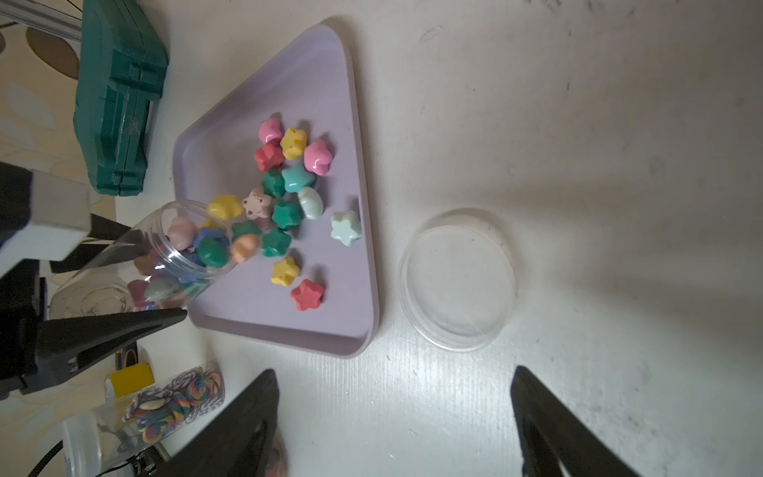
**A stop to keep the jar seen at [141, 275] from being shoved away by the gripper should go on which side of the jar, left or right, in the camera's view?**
left

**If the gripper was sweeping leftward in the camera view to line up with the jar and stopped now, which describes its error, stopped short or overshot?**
stopped short

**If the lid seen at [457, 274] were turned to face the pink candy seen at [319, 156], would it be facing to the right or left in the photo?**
left

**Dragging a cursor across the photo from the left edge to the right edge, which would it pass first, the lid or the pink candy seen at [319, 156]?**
the pink candy

